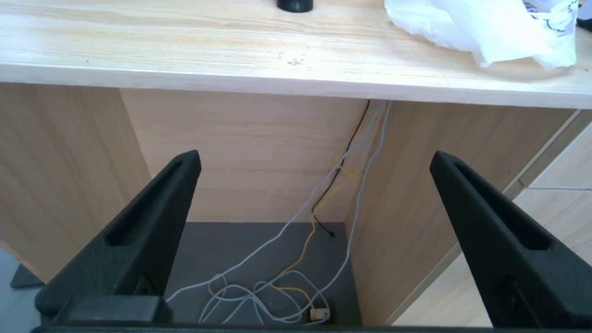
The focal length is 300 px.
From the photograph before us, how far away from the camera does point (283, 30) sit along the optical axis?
35.9 centimetres

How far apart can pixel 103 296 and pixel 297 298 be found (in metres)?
1.117

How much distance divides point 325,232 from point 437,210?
26.34 inches

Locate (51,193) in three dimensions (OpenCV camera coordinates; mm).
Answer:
(-452, 42, 573)

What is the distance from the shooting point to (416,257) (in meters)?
0.723

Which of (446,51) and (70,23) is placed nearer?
(70,23)

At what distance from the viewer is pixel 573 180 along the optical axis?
41.6 centimetres

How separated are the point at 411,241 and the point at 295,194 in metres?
0.512

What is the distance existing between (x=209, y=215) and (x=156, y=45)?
101.8 cm

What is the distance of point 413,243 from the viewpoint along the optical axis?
2.423 feet

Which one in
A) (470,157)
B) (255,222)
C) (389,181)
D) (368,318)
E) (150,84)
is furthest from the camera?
(255,222)

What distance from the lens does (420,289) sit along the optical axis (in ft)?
2.307

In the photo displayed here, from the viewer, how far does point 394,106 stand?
850mm

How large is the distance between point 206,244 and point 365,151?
2.280ft

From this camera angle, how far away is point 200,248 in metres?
1.189

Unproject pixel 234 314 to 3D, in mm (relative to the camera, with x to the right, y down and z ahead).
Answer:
(-207, 487, 1050)

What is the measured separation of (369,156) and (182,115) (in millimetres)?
591

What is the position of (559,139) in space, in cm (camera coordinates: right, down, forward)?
(32.6, -3.9, 38.6)

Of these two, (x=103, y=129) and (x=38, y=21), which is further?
(x=103, y=129)

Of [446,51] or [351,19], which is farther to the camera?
[351,19]

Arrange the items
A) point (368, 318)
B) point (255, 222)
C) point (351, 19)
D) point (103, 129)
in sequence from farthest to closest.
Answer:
point (255, 222) → point (368, 318) → point (103, 129) → point (351, 19)

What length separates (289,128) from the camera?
3.104 ft

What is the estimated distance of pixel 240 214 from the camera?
48.95 inches
